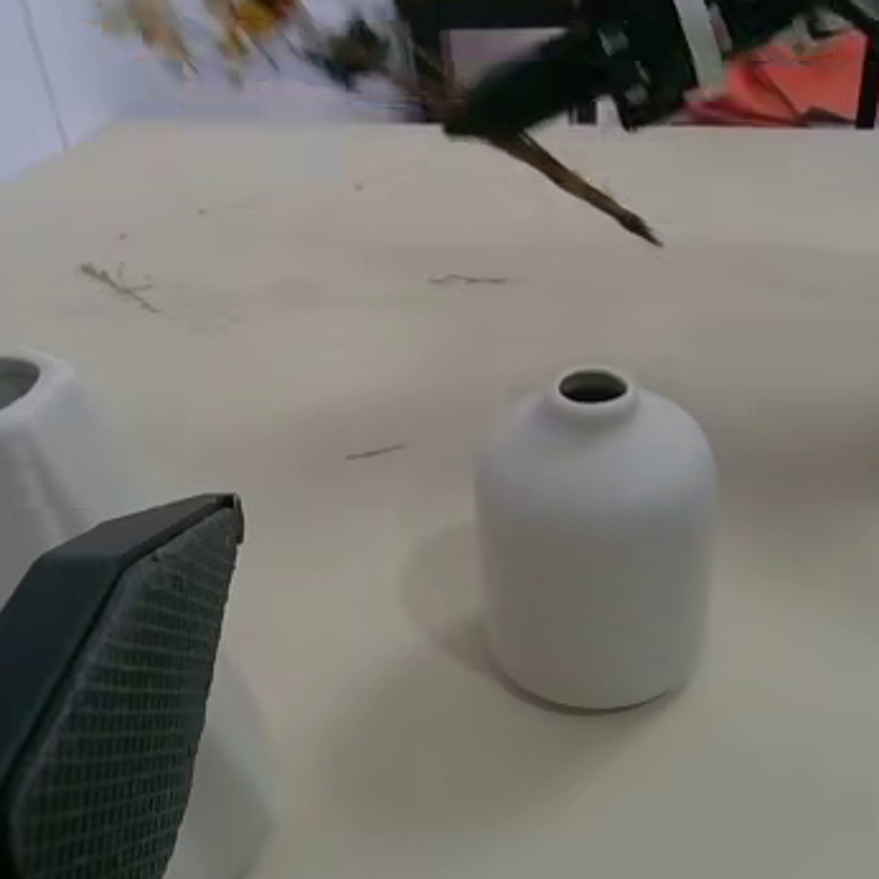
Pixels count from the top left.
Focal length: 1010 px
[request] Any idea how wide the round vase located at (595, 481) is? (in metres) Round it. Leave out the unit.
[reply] 0.07
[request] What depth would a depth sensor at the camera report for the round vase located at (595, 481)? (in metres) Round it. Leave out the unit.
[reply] 0.26
